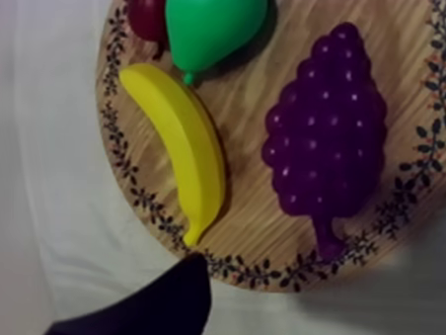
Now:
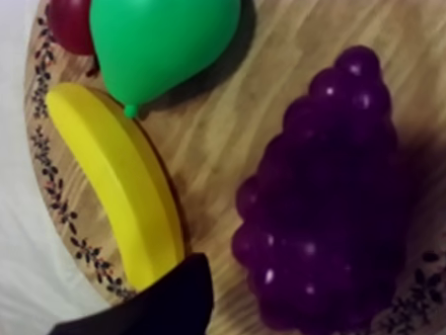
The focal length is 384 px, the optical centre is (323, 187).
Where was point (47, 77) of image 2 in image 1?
[117, 63]
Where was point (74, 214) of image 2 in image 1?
[135, 168]
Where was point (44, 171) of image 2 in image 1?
[111, 136]
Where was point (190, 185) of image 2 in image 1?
[232, 133]
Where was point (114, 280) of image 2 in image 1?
[166, 218]
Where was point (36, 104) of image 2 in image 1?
[106, 84]
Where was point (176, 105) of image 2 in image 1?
[222, 75]
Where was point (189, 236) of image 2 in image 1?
[230, 173]
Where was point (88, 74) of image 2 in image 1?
[153, 58]
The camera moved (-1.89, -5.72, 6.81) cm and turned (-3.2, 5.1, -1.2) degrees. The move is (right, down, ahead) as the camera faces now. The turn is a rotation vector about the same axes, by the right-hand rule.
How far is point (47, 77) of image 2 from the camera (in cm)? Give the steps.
Match in image 1: (117, 63)
Lens distortion: too large to triangulate
Depth by eye ≈ 20.7 cm
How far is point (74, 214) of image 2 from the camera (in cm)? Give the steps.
Match in image 1: (135, 168)
Lens distortion: too large to triangulate
Depth by eye ≈ 22.8 cm
